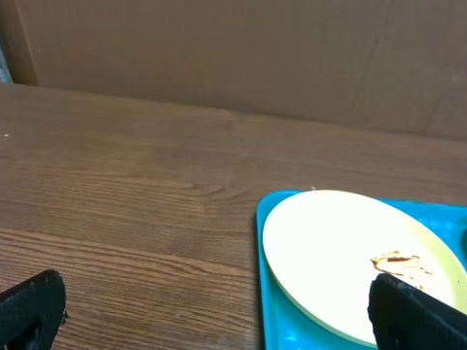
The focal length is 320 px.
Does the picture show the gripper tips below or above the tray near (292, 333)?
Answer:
above
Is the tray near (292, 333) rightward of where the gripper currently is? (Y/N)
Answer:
Y
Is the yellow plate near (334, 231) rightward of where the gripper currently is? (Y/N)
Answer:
Y
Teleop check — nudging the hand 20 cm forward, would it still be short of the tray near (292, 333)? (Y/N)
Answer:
N
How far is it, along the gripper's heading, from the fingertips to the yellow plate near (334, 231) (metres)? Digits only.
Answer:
0.210
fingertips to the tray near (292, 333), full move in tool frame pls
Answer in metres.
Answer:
right by 0.061, down by 0.152, forward by 0.099
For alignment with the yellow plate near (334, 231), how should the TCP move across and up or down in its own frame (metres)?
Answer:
right by 0.127, down by 0.133
